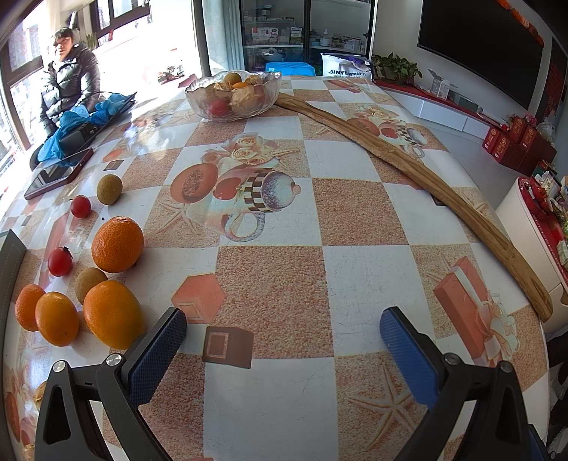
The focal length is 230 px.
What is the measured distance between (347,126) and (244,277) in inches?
7.79

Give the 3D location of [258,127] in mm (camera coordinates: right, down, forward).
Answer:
(-29, -117, 242)

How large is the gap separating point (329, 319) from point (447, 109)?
2252 millimetres

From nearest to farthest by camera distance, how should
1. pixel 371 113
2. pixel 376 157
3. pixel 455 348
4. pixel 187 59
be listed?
pixel 455 348 → pixel 376 157 → pixel 371 113 → pixel 187 59

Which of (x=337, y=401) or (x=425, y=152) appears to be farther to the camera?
(x=425, y=152)

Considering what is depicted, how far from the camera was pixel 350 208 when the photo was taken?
6.32 inches

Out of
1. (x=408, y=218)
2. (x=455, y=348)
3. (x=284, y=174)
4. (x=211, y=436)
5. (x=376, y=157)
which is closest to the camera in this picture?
(x=211, y=436)

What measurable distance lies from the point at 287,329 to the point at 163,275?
8.0 centimetres

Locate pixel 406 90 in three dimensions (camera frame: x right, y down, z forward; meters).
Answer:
(0.968, -1.130, 1.396)

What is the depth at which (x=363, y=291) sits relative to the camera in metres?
0.120

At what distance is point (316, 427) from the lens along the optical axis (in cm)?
7.5

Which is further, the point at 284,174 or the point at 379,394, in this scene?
the point at 284,174

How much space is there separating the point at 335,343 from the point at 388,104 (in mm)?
361

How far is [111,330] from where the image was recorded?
0.080 metres

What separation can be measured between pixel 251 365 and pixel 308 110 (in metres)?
0.274

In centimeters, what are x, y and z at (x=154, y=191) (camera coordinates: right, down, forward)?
(-11.1, -3.6, 17.5)

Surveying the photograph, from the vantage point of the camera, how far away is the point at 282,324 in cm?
10.9

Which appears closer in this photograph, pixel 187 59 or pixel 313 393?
pixel 313 393

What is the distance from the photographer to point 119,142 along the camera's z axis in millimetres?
248

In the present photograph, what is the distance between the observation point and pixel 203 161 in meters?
0.199

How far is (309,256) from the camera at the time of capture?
13.5 centimetres

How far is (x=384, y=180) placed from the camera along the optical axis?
18.4 centimetres

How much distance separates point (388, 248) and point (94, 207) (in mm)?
256
